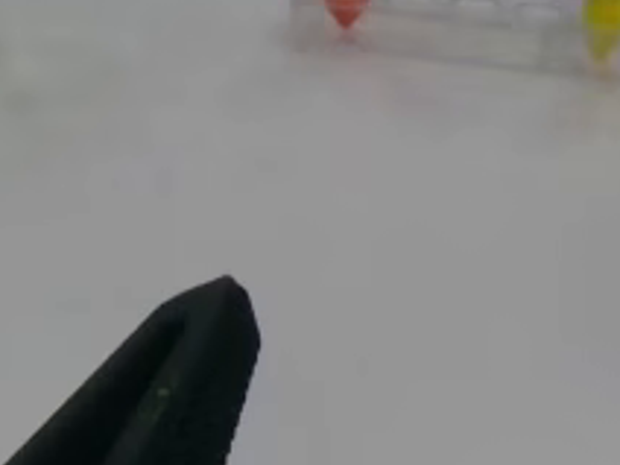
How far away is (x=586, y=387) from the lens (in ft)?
1.107

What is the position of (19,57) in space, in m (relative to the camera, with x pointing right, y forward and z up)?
(-0.143, 0.557, 0.088)

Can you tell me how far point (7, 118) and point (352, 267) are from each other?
195 mm

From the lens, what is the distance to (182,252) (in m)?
0.411

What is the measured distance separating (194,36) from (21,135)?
130mm

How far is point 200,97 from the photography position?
0.521 metres

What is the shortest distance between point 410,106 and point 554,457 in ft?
0.820

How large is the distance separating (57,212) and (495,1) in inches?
10.78

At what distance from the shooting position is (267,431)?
32.7 centimetres

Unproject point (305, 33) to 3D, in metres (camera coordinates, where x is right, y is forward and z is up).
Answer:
(0.002, 0.575, 0.112)

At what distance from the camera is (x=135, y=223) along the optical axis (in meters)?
0.429

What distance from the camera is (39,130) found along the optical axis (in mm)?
494

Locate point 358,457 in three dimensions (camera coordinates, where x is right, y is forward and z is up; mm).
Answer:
(16, 315, -74)

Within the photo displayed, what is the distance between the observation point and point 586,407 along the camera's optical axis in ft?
1.079

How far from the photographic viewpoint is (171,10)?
608mm

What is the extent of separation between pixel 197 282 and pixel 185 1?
27.3cm

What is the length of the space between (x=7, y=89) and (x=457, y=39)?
0.233m

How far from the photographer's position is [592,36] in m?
0.529
